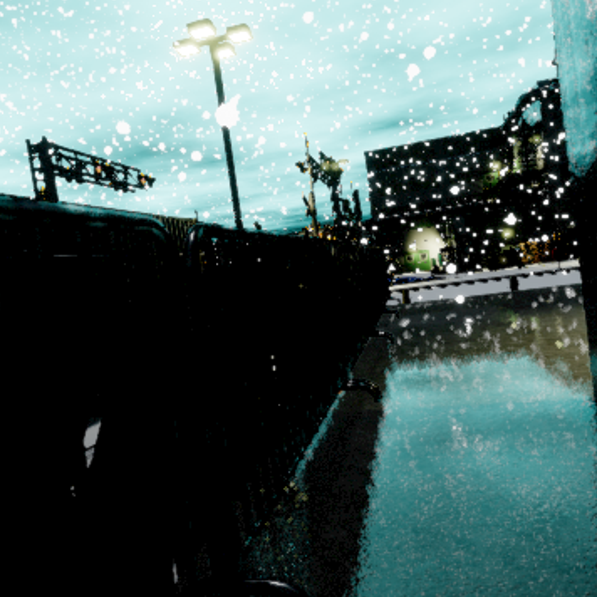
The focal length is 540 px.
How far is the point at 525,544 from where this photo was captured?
1.49 m

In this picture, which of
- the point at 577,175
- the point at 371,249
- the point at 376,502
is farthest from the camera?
the point at 371,249

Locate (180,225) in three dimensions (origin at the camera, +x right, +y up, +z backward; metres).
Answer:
(-3.24, 1.99, -14.58)

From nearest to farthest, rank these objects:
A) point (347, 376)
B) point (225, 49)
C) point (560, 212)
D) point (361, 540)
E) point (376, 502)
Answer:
1. point (361, 540)
2. point (376, 502)
3. point (347, 376)
4. point (225, 49)
5. point (560, 212)

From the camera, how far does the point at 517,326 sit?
518 cm

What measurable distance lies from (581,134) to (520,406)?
130 cm

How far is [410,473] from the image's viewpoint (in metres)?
2.06

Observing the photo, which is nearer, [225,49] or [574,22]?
[574,22]

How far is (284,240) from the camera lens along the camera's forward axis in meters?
2.10

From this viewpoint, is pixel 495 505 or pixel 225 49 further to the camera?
pixel 225 49

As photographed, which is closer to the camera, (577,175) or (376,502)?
(376,502)

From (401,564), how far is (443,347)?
128 inches

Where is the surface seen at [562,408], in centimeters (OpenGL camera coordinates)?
(126, -53, -259)

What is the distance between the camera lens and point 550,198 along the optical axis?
151 ft

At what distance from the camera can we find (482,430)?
8.00 ft

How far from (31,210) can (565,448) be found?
209cm

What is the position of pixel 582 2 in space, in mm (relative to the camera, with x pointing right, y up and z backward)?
(1098, 1144, -2109)

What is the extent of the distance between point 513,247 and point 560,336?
44727mm

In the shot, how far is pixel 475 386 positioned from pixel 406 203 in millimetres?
63234

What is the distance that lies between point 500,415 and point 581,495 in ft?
2.95

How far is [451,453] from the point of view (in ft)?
7.24

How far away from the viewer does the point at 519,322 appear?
537 cm

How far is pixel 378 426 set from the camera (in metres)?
2.68
